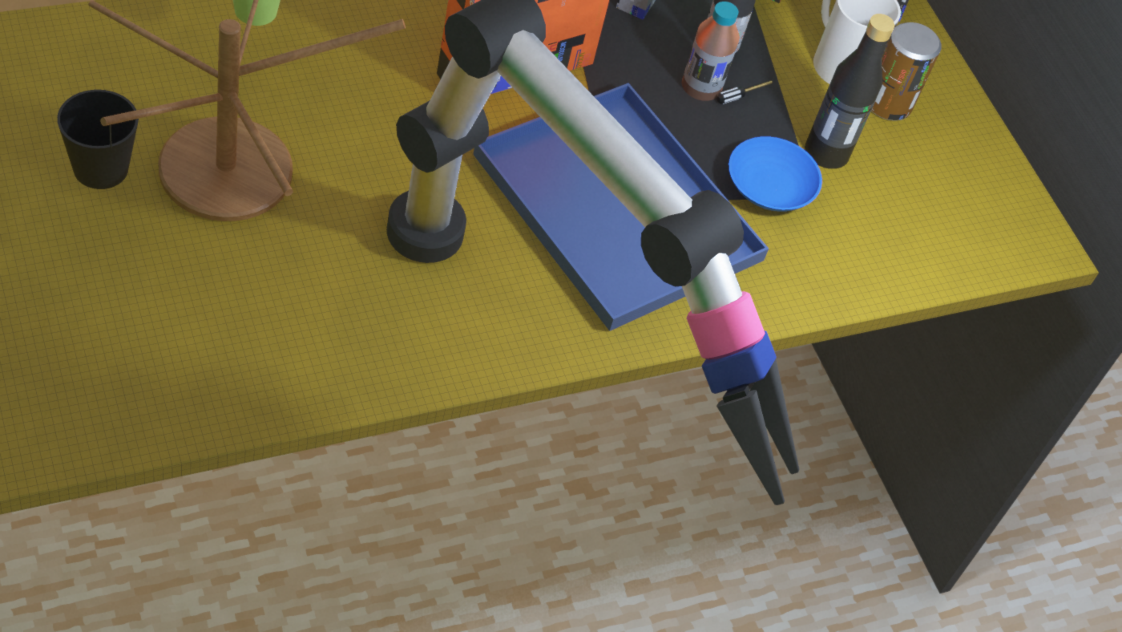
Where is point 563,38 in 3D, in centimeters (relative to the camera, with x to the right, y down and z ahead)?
(0.4, -34.9, 225.9)

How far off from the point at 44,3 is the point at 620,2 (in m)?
0.823

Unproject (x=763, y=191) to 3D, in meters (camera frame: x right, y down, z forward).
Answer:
(0.253, -0.156, 2.248)

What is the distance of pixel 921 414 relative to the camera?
2.971m

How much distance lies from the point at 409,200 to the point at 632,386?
118.1 centimetres

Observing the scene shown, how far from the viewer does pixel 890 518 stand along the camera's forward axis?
3.096m

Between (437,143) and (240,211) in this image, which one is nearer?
(437,143)

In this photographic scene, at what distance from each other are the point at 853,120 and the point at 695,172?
0.205m

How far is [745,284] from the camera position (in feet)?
7.089

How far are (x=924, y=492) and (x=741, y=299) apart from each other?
135.2cm

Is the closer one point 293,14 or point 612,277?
point 612,277

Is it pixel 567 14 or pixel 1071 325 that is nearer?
pixel 567 14

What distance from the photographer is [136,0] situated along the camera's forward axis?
89.35 inches

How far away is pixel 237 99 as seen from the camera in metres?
1.999

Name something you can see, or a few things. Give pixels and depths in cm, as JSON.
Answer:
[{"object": "bowl", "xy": [775, 173], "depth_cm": 226.9}, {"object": "can", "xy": [906, 69], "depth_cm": 228.9}]

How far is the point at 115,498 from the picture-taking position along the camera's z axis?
2.871m

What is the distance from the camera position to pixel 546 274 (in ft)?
6.950

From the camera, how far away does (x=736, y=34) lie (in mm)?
2262
